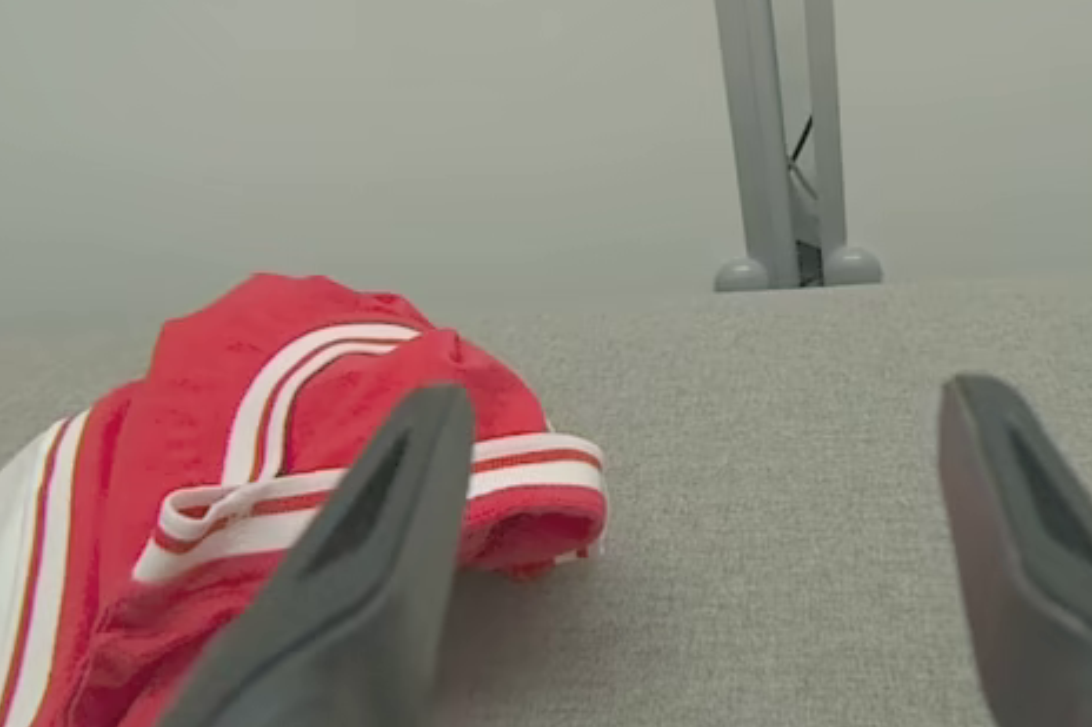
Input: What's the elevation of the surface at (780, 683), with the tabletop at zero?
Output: Its height is 0.0 cm.
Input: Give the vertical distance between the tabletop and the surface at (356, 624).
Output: It's 17.6 cm up.
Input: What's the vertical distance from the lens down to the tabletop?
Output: The camera is at 22.9 cm.
